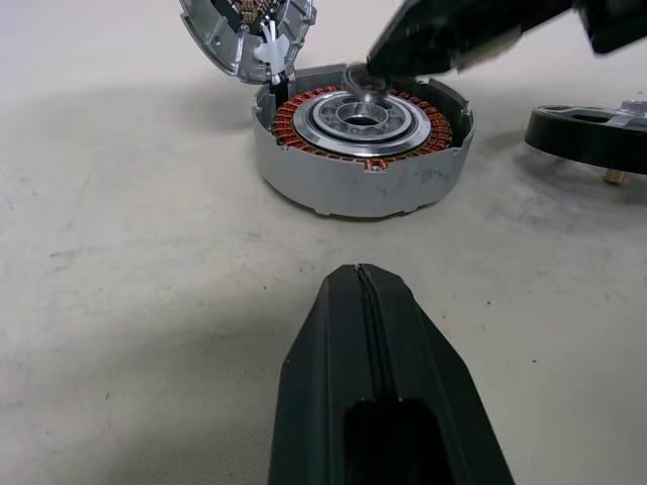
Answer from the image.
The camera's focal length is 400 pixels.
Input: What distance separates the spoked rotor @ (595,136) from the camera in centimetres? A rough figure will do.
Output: 15
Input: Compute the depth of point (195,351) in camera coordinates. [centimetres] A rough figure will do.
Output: 11
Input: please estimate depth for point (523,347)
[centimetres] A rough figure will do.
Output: 12
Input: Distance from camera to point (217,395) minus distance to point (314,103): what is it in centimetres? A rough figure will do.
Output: -7
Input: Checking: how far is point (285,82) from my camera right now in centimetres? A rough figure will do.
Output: 18
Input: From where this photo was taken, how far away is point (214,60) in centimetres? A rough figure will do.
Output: 15
